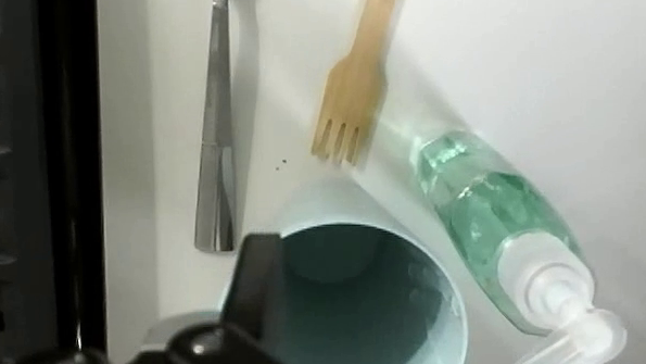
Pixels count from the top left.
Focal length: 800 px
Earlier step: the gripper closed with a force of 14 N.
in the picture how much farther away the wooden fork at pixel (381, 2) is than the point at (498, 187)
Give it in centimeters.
About 8.7 centimetres.
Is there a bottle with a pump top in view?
Yes, there is a bottle with a white pump top on the right.
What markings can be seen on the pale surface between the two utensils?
There are a few tiny dark specks on it.
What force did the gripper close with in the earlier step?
It closed with a force of 14 N.
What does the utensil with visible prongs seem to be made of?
It seems to be made of wood.
